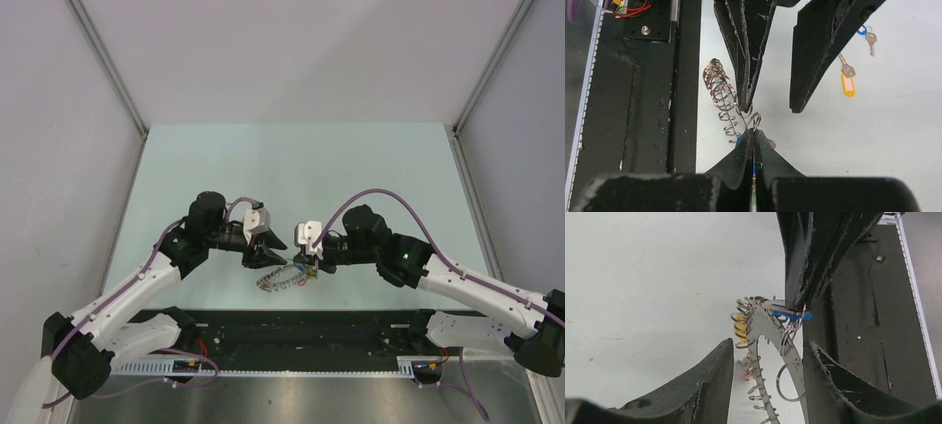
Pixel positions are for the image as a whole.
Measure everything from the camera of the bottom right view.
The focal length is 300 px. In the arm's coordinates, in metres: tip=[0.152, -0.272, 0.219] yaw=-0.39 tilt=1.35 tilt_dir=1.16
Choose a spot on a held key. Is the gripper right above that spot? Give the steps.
Held key: at (790, 314)
Spot straight below the gripper: (752, 413)
Error right in the image ≈ 0.012 m
Error up in the image ≈ 0.017 m
Image right, in the arm's axes = (cos(yaw), sin(yaw)) = (cos(-0.39), sin(-0.39)) = (0.925, -0.380)
Image up, in the arm's axes = (-sin(yaw), cos(yaw)) = (0.380, 0.925)
Move = error right × image right + error up × image up = 0.012 × (0.925, -0.380) + 0.017 × (0.380, 0.925) = (0.018, 0.011) m
New position = tip + move = (0.152, -0.272) + (0.018, 0.011) = (0.170, -0.261) m
Distance to move = √(0.018² + 0.011²) = 0.021 m
Lined up (within 0.02 m)? 0.021 ≥ 0.02, so no
